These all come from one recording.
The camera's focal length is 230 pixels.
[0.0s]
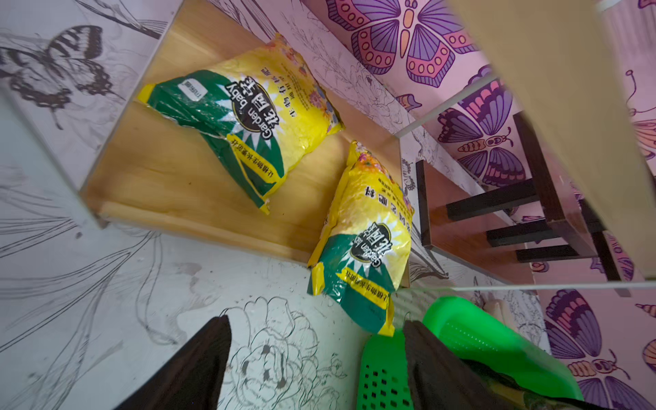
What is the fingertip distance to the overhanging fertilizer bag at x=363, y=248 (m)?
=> 0.093m.
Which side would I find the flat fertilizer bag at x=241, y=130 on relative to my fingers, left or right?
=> Left.
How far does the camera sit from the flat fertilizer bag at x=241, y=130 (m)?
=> 0.168m.
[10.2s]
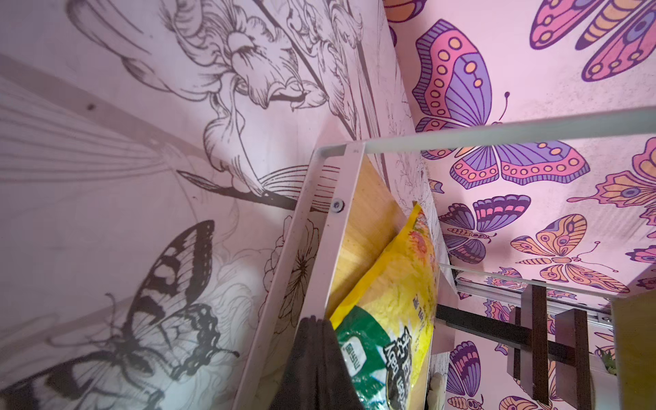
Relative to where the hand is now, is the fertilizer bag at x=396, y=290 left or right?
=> Right.
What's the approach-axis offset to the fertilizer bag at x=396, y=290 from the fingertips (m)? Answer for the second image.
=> 0.035m.
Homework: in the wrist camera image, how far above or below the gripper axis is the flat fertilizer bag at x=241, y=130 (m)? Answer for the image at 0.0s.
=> Up 0.055m.
